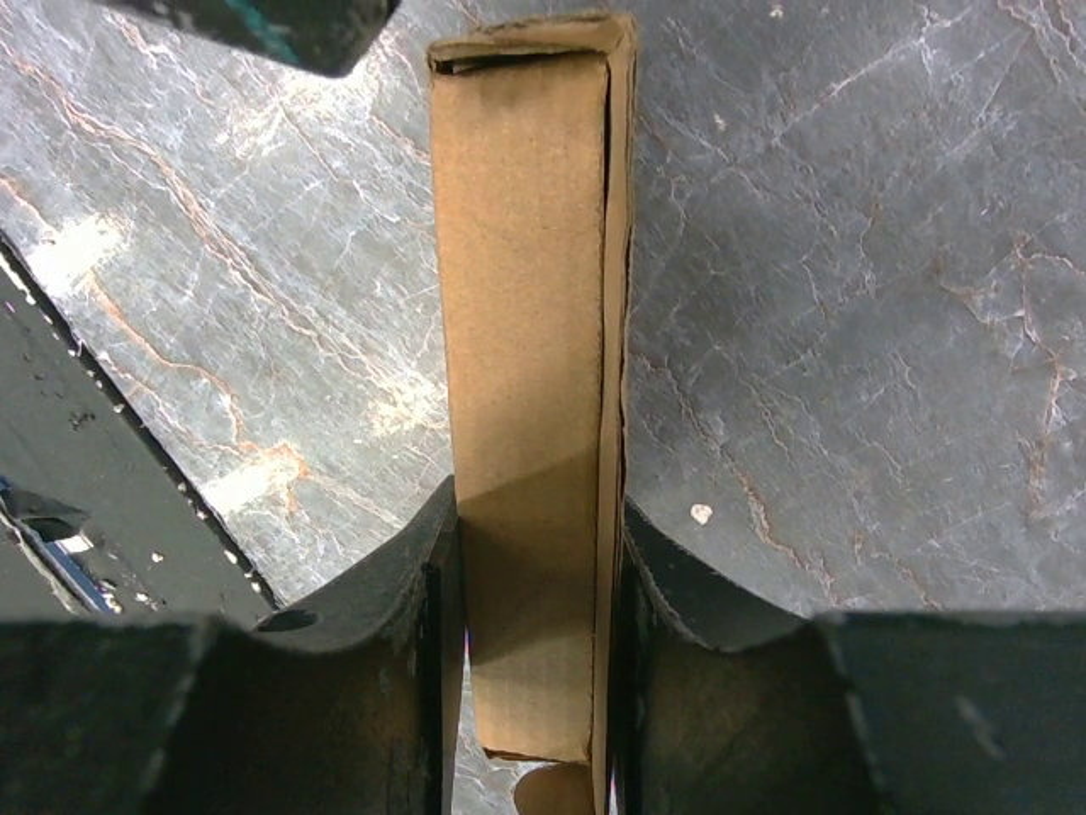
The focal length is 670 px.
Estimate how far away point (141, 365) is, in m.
0.208
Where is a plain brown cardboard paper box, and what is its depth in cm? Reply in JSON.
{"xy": [533, 94], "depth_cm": 8.5}
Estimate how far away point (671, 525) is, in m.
0.210
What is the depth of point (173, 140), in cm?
18.0
